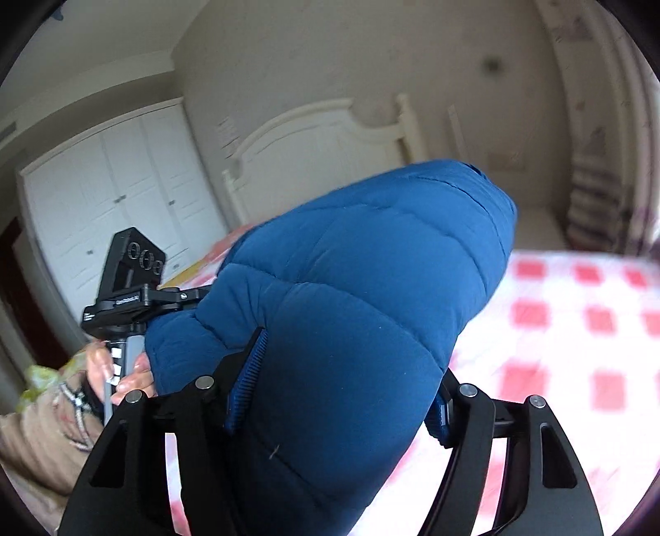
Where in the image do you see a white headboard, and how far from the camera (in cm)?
[322, 140], 117.9 cm

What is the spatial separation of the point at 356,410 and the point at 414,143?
3.589 feet

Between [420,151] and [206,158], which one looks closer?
[420,151]

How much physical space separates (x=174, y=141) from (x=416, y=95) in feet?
6.311

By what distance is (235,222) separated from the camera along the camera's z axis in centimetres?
199.5

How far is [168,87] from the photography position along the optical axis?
5.314 feet

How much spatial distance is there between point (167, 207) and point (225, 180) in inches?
21.58

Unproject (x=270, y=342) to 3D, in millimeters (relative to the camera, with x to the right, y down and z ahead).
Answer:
(-23, 27, 92)

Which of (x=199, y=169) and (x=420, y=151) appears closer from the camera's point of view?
(x=420, y=151)

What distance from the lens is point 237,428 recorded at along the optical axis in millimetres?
67

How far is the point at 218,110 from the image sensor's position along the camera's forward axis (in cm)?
145.9

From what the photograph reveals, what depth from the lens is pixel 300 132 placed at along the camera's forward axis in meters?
1.210

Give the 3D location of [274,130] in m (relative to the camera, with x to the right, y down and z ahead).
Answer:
(-0.338, -0.821, 1.280)

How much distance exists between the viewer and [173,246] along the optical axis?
1797mm

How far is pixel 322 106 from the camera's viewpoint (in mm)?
1054

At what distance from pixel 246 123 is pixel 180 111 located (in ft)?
3.002

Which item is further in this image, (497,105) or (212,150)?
(212,150)

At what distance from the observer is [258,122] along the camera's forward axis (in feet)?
4.409
